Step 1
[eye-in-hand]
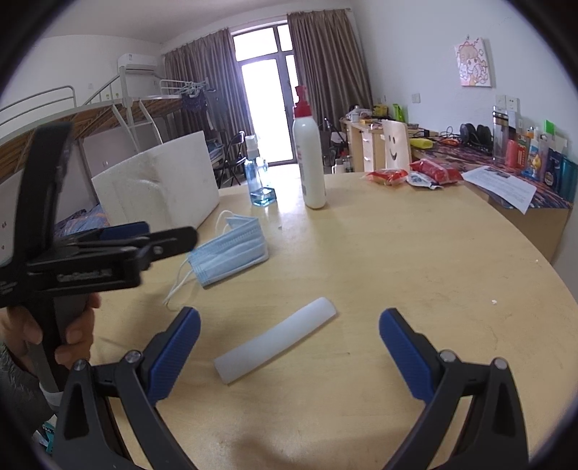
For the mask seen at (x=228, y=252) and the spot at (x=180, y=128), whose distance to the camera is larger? spot at (x=180, y=128)
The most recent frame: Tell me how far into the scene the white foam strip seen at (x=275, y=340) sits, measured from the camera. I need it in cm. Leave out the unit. 15.9
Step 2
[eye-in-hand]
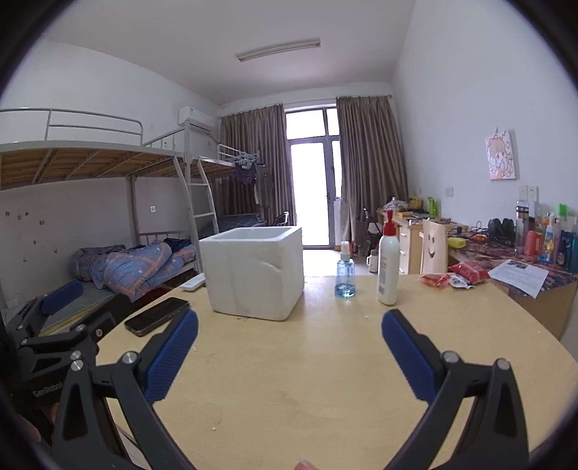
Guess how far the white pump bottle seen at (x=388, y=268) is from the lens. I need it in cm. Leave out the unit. 41.4
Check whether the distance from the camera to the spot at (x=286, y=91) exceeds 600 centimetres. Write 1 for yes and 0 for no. 0
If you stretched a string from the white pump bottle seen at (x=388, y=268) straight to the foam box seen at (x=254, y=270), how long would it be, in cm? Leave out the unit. 26.2
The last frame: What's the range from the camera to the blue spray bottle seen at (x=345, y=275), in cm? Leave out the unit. 48.3
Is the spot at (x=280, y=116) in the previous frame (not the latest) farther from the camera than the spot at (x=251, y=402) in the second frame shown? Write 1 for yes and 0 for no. 1
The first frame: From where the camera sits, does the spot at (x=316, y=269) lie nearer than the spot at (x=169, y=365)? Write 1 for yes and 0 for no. 0
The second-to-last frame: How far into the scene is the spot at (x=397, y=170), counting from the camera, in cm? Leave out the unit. 39.1
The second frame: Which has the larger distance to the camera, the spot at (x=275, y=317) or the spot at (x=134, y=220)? spot at (x=134, y=220)
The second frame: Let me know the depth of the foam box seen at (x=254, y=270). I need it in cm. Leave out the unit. 39.8
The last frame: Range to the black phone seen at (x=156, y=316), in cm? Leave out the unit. 40.3
